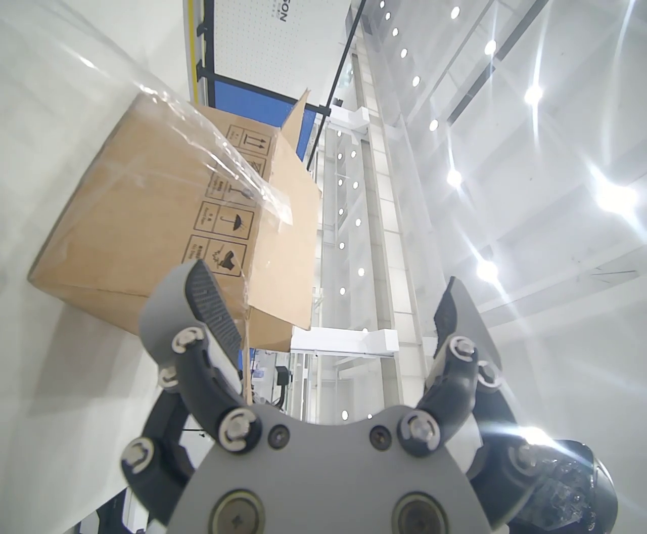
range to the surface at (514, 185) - 501.5 cm
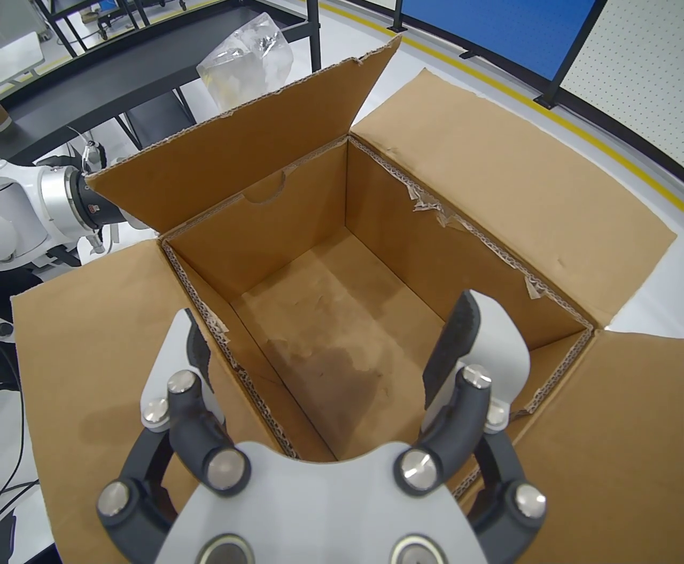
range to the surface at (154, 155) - 14.4 cm
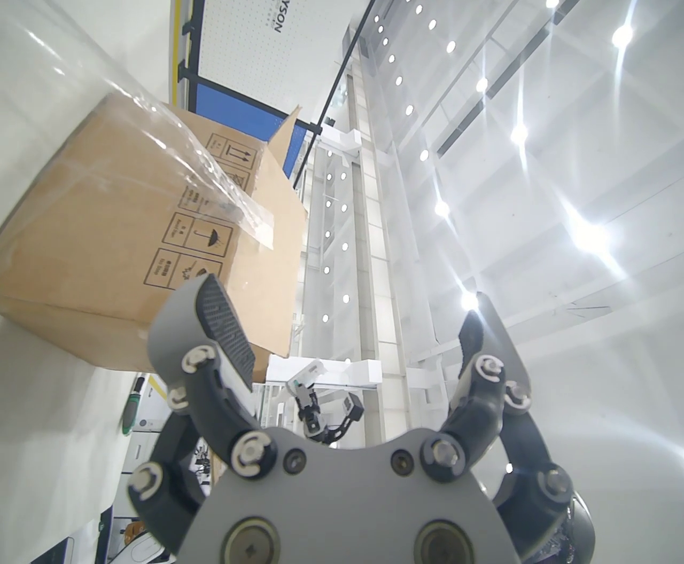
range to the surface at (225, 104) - 204.7 cm
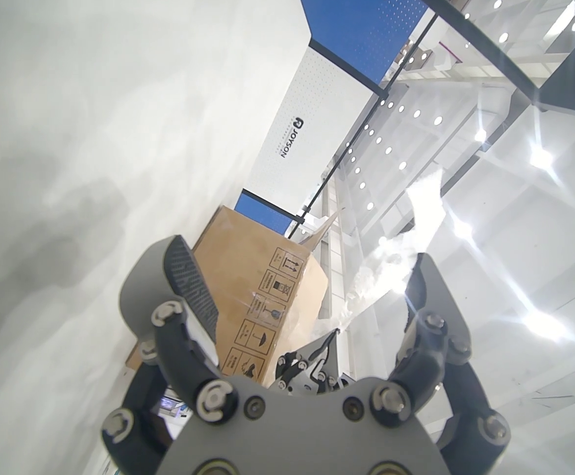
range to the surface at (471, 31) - 36.0 cm
